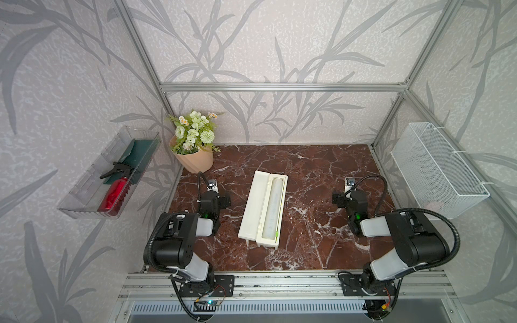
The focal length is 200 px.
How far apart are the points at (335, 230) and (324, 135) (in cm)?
58.5
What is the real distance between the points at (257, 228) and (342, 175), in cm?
55.8
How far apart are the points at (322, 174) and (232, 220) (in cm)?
53.3
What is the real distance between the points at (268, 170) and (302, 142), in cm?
31.4
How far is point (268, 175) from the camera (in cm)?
99.5
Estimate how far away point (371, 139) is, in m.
1.252
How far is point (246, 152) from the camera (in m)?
1.206
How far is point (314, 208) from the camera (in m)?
0.958
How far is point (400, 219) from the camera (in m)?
0.511
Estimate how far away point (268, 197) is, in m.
0.921
